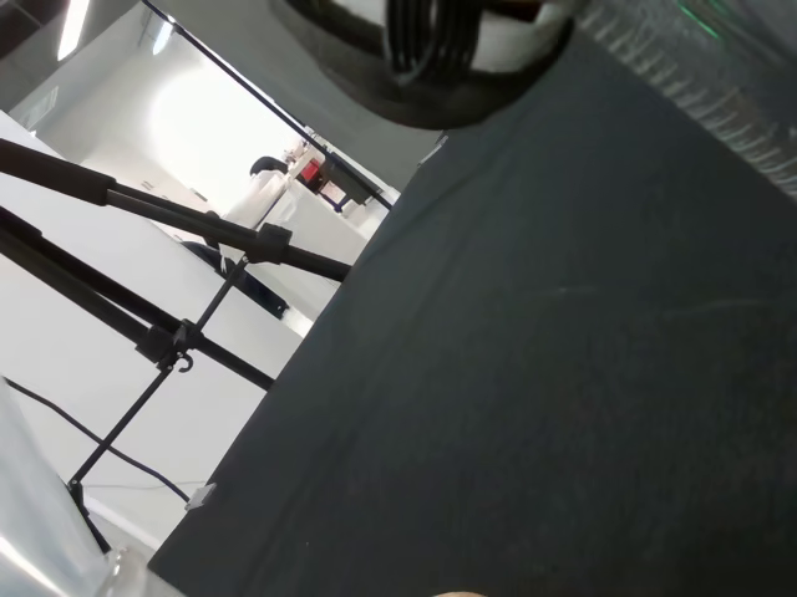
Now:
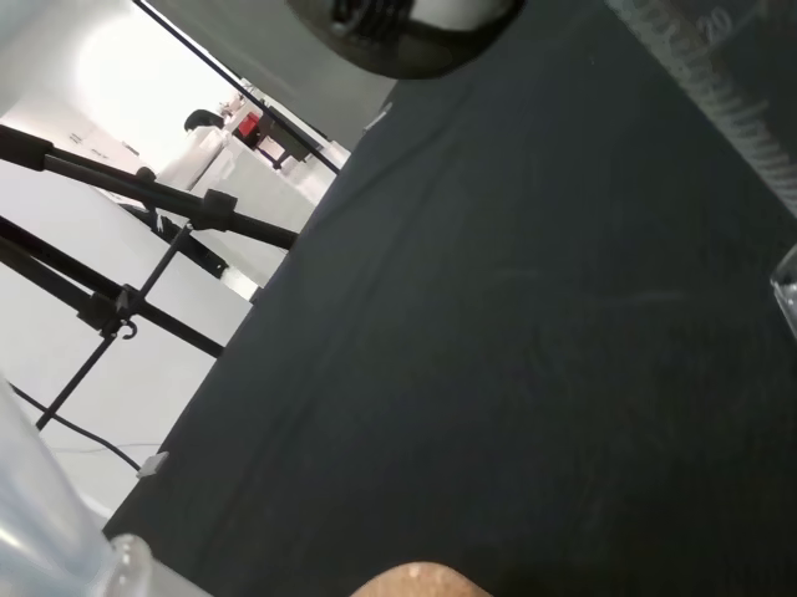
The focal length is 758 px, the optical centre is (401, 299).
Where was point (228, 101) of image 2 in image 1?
[292, 148]
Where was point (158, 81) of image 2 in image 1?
[226, 130]
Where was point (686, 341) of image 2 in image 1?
[761, 349]
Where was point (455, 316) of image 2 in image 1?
[505, 336]
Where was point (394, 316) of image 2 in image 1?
[442, 339]
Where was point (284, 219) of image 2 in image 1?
[341, 256]
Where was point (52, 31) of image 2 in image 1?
[128, 84]
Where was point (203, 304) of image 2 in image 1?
[263, 343]
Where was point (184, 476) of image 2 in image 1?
[230, 508]
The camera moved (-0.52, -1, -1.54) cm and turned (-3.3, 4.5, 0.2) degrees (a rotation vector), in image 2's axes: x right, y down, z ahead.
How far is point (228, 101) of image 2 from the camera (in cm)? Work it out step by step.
In image 1: (292, 148)
Lens distortion: small
Corrected for the turn = (292, 148) rotated by (3.3, -4.5, -0.2) degrees = (228, 100)
Disparity in y = 100 − 101 = -1 px, too small to triangulate
Estimated depth ≈ 732.9 cm
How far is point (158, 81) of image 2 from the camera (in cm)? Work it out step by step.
In image 1: (226, 130)
Lens distortion: small
Corrected for the turn = (226, 130) rotated by (3.3, -4.5, -0.2) degrees = (158, 80)
Disparity in y = 80 − 81 = -1 px, too small to triangulate
Estimated depth ≈ 714.3 cm
